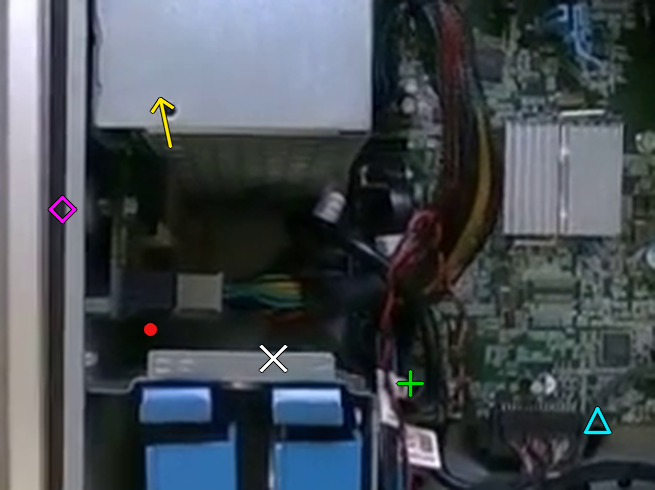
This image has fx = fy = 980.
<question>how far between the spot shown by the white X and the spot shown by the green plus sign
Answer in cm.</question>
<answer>Roughly 10.1 centimeters in a straight line.</answer>
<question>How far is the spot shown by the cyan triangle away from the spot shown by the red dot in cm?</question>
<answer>roughly 19.1 centimeters</answer>
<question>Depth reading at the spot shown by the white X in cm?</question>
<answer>Maybe 23.0 centimeters.</answer>
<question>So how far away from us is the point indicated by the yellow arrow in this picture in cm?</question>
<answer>It's roughly 21.8 centimeters from the lens.</answer>
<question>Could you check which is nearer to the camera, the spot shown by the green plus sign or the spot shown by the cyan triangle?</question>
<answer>The spot shown by the green plus sign, by the look of it.</answer>
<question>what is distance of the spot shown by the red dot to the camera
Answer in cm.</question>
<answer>It's about 25.9 centimeters away.</answer>
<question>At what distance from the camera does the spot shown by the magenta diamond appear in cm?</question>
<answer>I'd estimate 21.2 centimeters.</answer>
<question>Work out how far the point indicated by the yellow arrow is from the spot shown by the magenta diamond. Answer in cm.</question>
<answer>Estimated: 3.3 centimeters.</answer>
